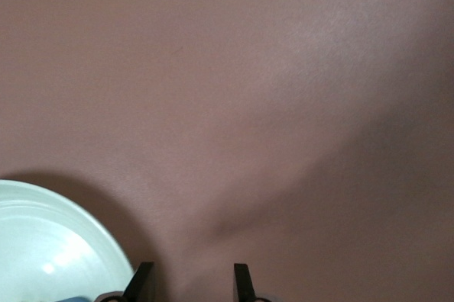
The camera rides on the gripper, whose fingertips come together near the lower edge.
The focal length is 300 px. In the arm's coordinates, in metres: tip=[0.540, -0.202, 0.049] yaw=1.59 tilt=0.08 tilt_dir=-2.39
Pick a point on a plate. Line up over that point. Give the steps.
Plate: at (37, 248)
Going straight down, the gripper lands at: (202, 258)
Gap right in the picture ≈ -0.124 m
Gap up in the picture ≈ 0.009 m
Picture right, in the arm's axes = (cos(yaw), sin(yaw)) = (cos(1.59), sin(1.59)) = (-0.019, 1.000)
Picture up, in the arm's axes = (-sin(yaw), cos(yaw)) = (-1.000, -0.019)
Move = gap right · picture right + gap up · picture up = -0.124 · (-0.019, 1.000) + 0.009 · (-1.000, -0.019) = (-0.007, -0.124) m
New position = tip + move = (0.540, -0.202) + (-0.007, -0.124) = (0.533, -0.326) m
Distance to move = √((-0.007)² + (-0.124)²) = 0.124 m
Lined up before moving (within 0.02 m)? 0.124 ≥ 0.02, so no
